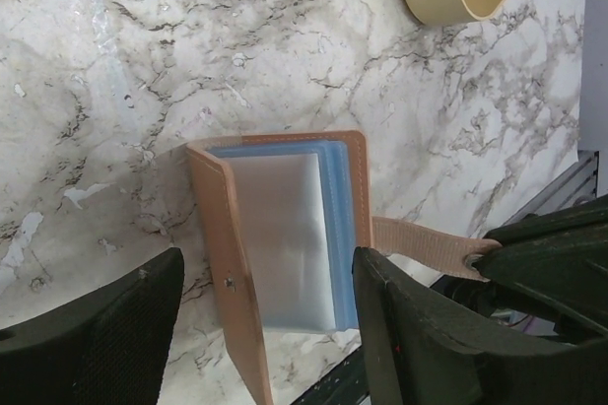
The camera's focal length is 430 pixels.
- How far apart sideways are the gripper tips and the card holder near (439, 249), and in what direction, in mm?
= right by 73
- Tell me how much farther the gripper must advance to line up with the card holder near (439, 249). (Unit: mm)
= 21
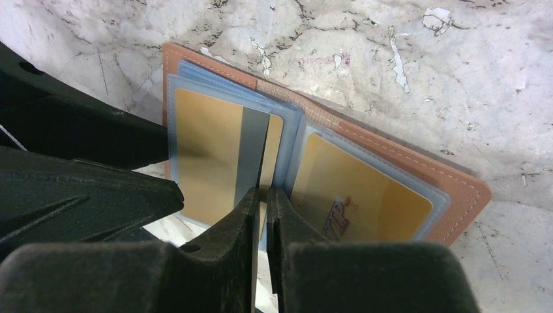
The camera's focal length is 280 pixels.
- How far apart sideways are the gripper tips and the gold card near (354, 203), and in what direction, in mm?
= right by 40
